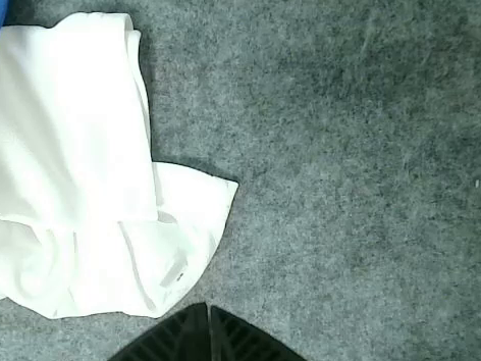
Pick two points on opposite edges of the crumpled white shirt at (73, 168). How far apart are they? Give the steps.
Actual size ≈ 13.8 cm
Edge pixels: (72, 14), (74, 316)
Size in the image = √((74 - 72)² + (316 - 14)²) = 302 px
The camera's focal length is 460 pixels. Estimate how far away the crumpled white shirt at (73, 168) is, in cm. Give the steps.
Distance = focal length × actual size / size in the image = 460 × 13.8 / 302 = 21.0 cm
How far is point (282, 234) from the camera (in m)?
0.225
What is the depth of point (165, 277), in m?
0.211
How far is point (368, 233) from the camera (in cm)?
22.3
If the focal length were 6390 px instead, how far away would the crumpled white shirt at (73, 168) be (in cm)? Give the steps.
Distance = focal length × actual size / size in the image = 6390 × 13.8 / 302 = 292.0 cm
